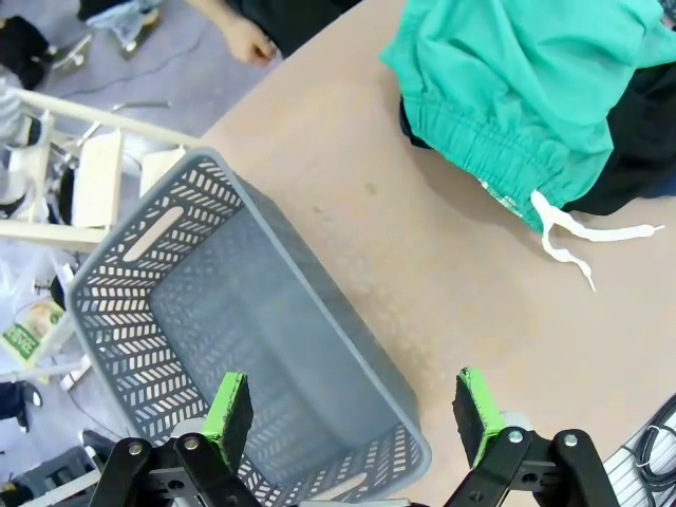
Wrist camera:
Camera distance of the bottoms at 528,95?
0.229 m.

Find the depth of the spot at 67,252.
1.503 m.

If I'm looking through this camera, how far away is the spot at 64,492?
1.178 m.

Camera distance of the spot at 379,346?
0.365 m.

